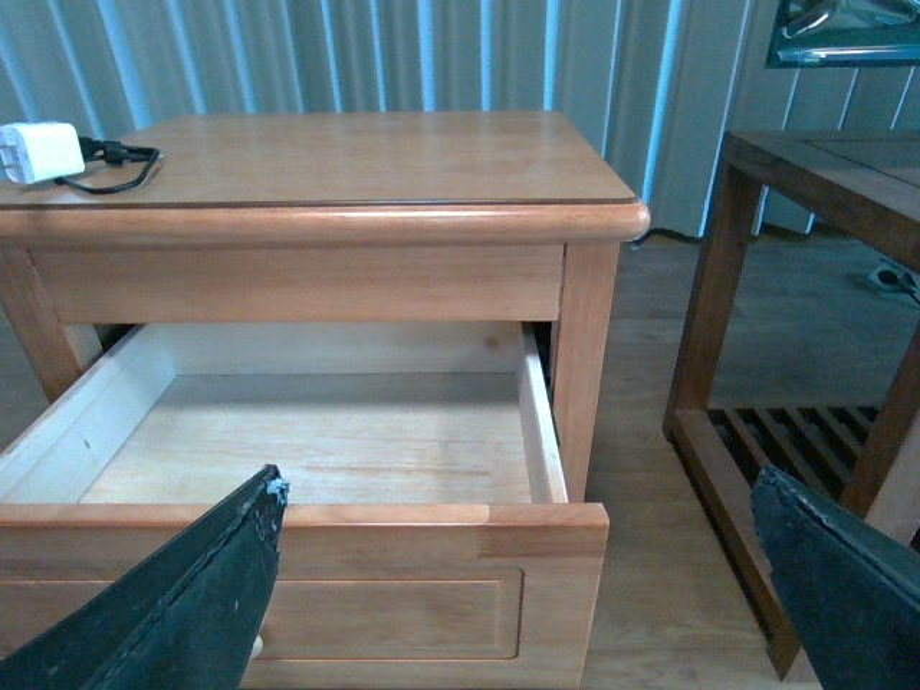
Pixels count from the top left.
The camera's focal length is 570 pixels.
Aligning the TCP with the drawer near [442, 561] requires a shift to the left.
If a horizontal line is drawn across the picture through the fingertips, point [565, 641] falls below it.
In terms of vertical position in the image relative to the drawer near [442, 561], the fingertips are further up.
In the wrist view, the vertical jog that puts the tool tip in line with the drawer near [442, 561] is 6.2 inches down.
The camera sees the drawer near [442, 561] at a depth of 10.9 inches.
